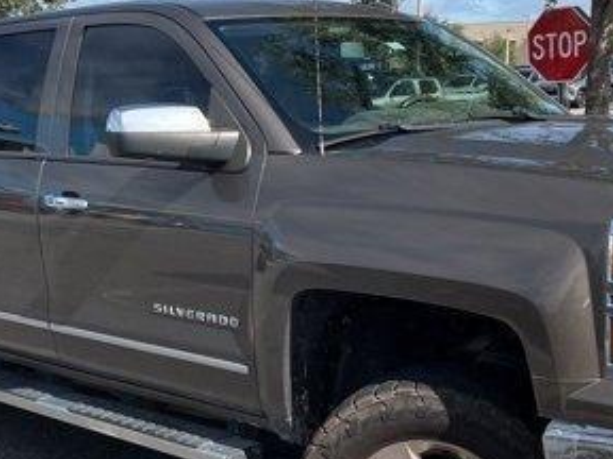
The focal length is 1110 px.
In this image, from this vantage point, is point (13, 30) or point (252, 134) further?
point (13, 30)

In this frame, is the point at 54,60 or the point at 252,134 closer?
the point at 252,134

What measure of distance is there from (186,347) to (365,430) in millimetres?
854

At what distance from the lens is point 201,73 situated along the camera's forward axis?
3.84 meters

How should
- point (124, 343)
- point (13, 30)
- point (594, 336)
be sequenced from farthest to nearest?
1. point (13, 30)
2. point (124, 343)
3. point (594, 336)

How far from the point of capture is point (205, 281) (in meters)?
3.64

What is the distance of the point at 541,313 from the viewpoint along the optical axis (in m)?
2.75

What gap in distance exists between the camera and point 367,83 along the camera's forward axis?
13.0ft

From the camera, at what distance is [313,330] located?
3.41m

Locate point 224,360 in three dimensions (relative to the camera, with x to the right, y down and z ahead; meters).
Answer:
(-0.27, 0.43, 3.64)

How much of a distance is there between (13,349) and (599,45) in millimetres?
4953

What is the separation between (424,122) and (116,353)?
1.39 meters

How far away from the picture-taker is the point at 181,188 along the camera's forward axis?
12.2ft

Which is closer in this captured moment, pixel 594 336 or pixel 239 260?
pixel 594 336

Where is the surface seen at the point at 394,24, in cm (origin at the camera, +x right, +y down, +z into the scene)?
(36, -82, 452)

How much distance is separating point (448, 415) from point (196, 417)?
1342mm

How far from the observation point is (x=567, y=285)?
2.72m

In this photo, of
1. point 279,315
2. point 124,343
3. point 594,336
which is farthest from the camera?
point 124,343

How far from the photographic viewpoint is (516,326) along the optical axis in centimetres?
281

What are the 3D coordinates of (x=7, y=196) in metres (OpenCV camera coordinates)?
(-1.17, -0.12, 4.44)

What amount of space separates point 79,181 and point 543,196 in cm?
193

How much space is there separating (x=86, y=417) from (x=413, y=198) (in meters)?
1.72

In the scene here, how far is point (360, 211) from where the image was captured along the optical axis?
125 inches
